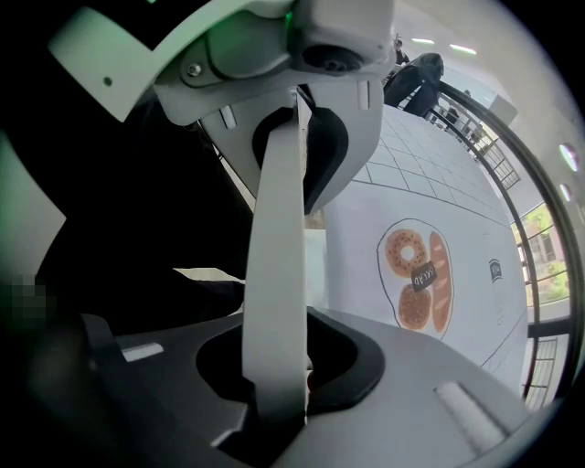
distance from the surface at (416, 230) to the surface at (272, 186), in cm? approx. 18.8 centimetres
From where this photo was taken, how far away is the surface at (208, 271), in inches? approx. 34.0 inches
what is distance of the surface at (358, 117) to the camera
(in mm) approx. 55 millimetres
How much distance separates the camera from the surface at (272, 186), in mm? approx. 68 millimetres
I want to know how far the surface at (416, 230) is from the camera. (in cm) approx. 14.4 centimetres
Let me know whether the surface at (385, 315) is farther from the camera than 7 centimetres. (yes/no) yes
